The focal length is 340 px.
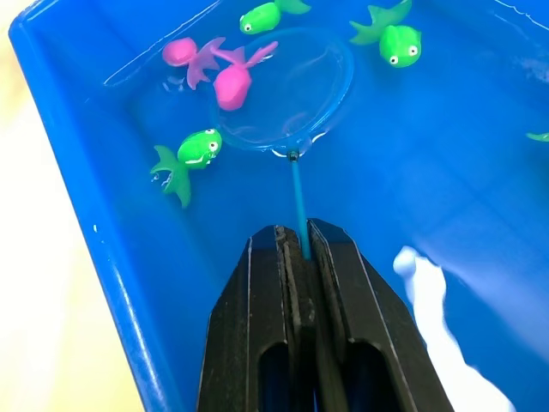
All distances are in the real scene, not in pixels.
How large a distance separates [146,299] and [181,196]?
6.8cm

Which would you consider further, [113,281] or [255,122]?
[255,122]

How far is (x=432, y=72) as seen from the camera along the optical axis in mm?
151

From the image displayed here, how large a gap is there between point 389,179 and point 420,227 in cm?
2.3

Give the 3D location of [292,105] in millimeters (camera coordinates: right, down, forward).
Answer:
(8, -46, 158)

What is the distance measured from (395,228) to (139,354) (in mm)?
100

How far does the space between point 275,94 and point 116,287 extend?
116 millimetres

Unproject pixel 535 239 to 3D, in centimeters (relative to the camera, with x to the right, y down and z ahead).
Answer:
(9.4, 1.3, 12.0)

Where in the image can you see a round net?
(287, 89)

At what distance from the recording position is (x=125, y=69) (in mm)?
187

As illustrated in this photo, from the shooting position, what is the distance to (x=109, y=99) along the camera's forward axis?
184mm

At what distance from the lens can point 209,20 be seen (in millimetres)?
185

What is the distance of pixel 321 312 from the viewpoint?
6.5cm

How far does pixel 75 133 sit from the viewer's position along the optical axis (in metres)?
0.124

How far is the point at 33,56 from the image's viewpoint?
0.473 feet

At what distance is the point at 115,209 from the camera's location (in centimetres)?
11.3

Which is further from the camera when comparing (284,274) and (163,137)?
(163,137)

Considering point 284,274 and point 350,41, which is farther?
point 350,41
